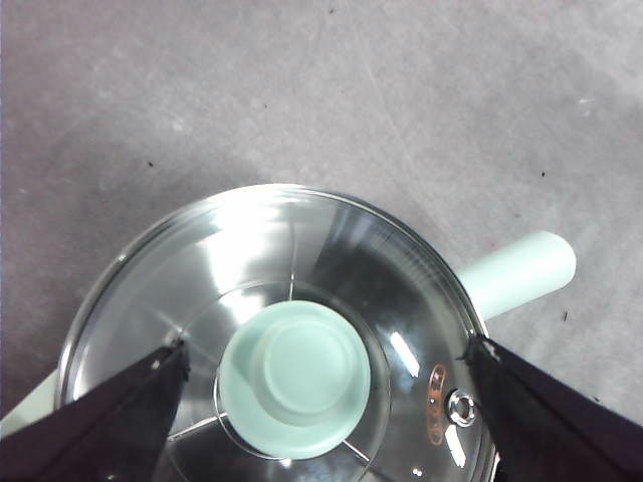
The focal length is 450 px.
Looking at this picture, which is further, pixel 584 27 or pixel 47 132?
pixel 584 27

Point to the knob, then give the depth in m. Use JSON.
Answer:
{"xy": [294, 377], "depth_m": 0.128}

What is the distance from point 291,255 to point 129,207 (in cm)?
18.3

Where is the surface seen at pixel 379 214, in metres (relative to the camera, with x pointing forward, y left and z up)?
(0.198, -0.022, 0.012)

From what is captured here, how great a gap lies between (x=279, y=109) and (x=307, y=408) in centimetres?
29.9

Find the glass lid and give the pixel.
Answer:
(302, 261)

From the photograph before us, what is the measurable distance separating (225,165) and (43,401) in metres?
0.198

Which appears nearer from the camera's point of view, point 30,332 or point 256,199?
point 256,199

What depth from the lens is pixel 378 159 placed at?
1.244 feet

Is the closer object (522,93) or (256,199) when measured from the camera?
(256,199)

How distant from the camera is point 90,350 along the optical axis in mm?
159

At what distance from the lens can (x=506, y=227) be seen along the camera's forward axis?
377 mm

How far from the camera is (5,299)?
11.58 inches

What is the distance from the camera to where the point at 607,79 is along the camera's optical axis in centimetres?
45.6

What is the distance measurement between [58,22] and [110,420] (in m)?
0.402

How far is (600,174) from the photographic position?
0.412 meters

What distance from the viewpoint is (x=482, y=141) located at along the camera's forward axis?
1.323ft

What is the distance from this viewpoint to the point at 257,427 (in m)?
0.140

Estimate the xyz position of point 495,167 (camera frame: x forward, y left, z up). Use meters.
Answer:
(0.396, -0.144, 0.064)
